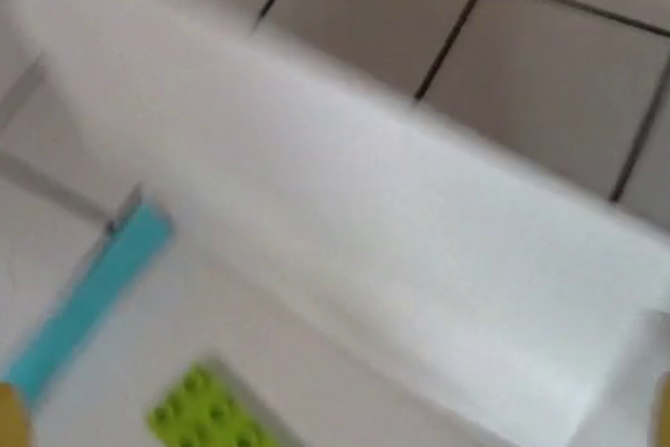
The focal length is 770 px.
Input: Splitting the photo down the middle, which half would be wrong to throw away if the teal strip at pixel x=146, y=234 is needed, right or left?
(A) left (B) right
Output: A
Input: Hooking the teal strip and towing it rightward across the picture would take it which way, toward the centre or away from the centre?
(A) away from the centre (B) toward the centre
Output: B
